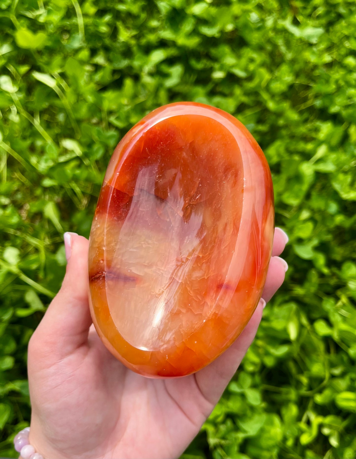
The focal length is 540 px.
i need the depth for the polished orange stone located at (x=179, y=240)
(in centimetres)
Answer: 22.7 centimetres.
Looking at this picture, how long is the polished orange stone located at (x=179, y=240)? (in centimetres)
Answer: 11.3 centimetres.
To grasp the polished orange stone located at (x=179, y=240), what opening width is needed? (in centimetres)
Answer: 7.4 centimetres.
